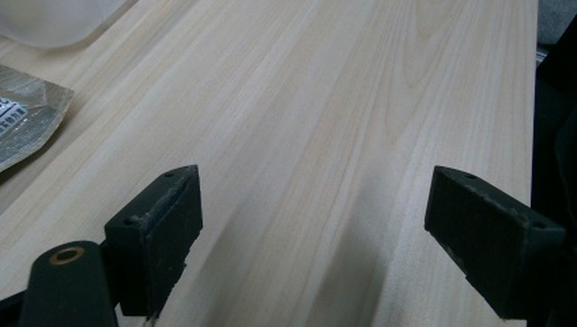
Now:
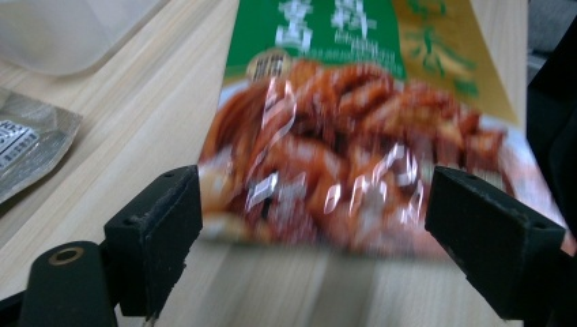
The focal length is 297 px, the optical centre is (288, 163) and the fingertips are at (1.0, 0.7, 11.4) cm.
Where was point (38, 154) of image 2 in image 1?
[26, 131]
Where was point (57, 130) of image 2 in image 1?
[47, 105]
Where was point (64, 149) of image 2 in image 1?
[54, 125]
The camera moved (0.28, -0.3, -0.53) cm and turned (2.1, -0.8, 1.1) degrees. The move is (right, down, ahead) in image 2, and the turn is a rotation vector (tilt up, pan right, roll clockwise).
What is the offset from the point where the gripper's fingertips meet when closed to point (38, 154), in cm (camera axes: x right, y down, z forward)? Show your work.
Match in image 1: (26, 131)
Lens distortion: small
Without the rotation = (26, 131) rotated by (-2.1, 0.8, -1.1) degrees = (34, 147)
Disparity in y = 147 − 154 = -7 px, too small to triangulate
Estimated depth ≈ 12.9 cm
Right of the camera = (x − centre x) × depth ÷ focal length = (38 − 288) × 12.9 ÷ 297 = -10.9 cm
Down from the camera = (y − centre y) × depth ÷ focal length = (154 − 163) × 12.9 ÷ 297 = -0.4 cm
From the fingertips = (right, down, depth) − fingertips = (-10.9, -0.4, 12.9) − (1.0, 0.7, 11.4) = (-11.9, -1.1, 1.5) cm
If I closed now, would that point be between the fingertips? no
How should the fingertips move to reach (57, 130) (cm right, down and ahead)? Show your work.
Match in image 1: (47, 105)
Lens distortion: small
Without the rotation = (47, 105) rotated by (-2.1, 0.8, -1.1) degrees = (54, 121)
Disparity in y = 121 − 130 = -9 px, too small to triangulate
Estimated depth ≈ 13.5 cm
Right of the camera = (x − centre x) × depth ÷ focal length = (57 − 288) × 13.5 ÷ 297 = -10.5 cm
Down from the camera = (y − centre y) × depth ÷ focal length = (130 − 163) × 13.5 ÷ 297 = -1.5 cm
From the fingertips = (right, down, depth) − fingertips = (-10.5, -1.5, 13.5) − (1.0, 0.7, 11.4) = (-11.5, -2.2, 2.1) cm
If I closed now, would that point be between the fingertips? no
